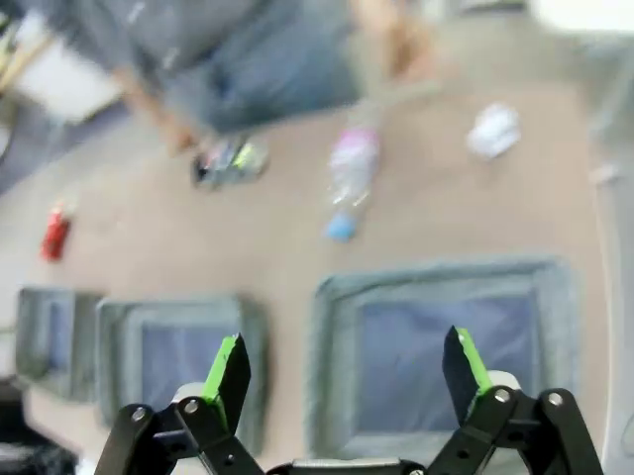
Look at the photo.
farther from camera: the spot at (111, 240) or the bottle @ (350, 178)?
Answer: The spot at (111, 240).
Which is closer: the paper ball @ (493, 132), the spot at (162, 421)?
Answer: The spot at (162, 421).
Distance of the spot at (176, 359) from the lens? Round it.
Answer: About 21 inches.
